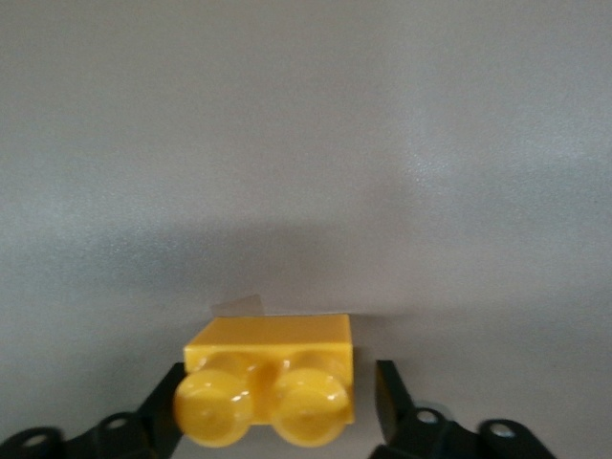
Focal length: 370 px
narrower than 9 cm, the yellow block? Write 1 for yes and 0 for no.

1

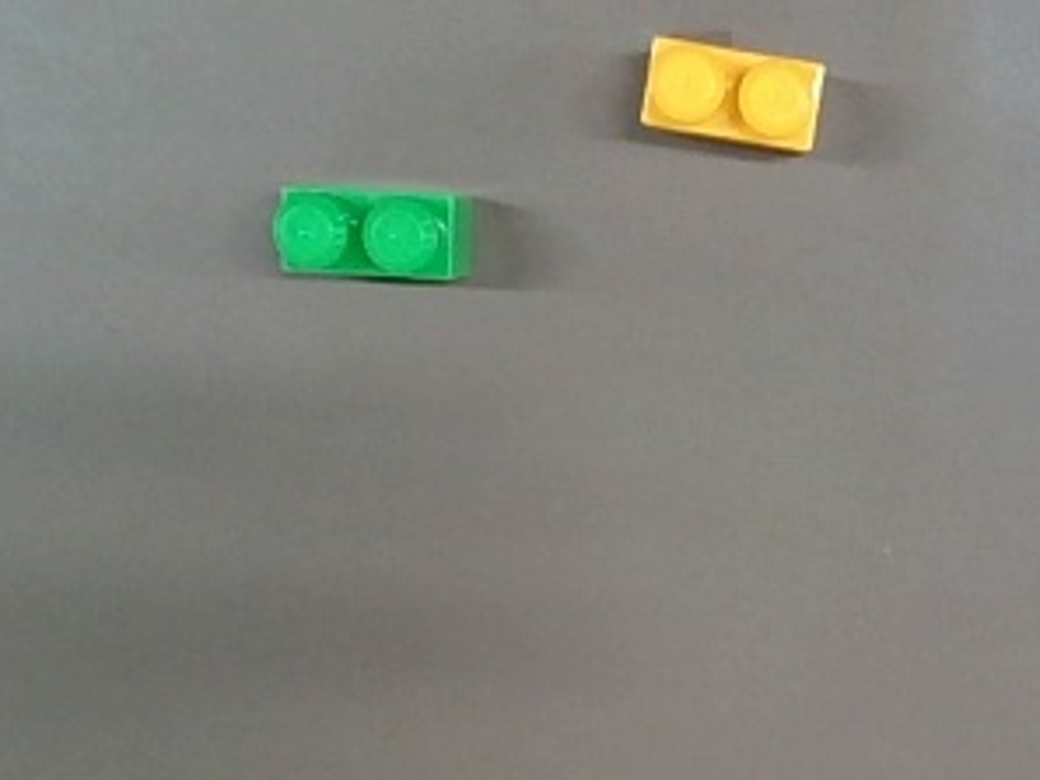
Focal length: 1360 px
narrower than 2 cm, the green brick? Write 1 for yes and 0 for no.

0

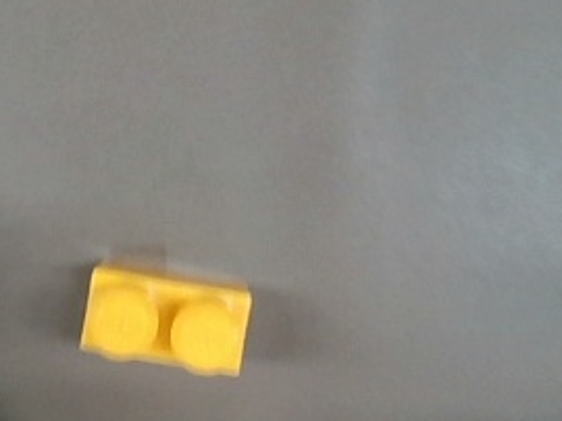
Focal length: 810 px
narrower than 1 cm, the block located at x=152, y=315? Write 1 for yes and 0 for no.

0

